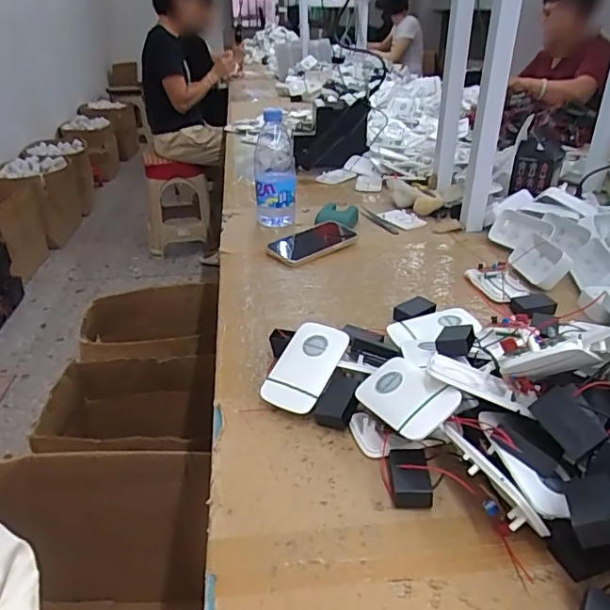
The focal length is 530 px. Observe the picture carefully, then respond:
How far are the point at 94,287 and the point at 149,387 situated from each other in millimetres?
1246

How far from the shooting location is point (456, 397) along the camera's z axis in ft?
1.37

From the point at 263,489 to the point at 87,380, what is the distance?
1023 millimetres

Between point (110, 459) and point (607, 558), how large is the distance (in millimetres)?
849

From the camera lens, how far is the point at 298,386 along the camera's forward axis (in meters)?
0.50

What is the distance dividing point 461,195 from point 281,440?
0.70 meters

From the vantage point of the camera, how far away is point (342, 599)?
0.34 m

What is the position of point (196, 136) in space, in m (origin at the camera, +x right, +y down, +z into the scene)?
(-0.501, -0.779, 2.424)

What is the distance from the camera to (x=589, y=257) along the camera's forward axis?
2.538ft

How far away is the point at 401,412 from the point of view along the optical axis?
430 millimetres

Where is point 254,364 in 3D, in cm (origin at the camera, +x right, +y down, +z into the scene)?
(-5.5, 6.5, 57.0)

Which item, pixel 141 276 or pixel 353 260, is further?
pixel 141 276

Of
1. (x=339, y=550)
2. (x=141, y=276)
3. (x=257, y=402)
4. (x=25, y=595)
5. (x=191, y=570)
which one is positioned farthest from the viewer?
(x=141, y=276)

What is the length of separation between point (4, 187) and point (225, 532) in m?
2.65

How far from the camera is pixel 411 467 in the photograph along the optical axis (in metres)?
0.41

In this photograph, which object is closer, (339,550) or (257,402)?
(339,550)

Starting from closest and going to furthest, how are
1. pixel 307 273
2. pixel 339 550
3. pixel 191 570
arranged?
pixel 339 550
pixel 307 273
pixel 191 570

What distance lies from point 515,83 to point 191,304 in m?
1.58

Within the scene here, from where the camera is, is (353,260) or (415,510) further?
(353,260)

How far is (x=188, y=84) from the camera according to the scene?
2293 mm

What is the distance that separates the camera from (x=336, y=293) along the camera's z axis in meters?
0.72

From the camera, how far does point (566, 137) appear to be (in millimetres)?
1509

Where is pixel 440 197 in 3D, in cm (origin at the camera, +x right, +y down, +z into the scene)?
(25.9, -20.6, 100.7)
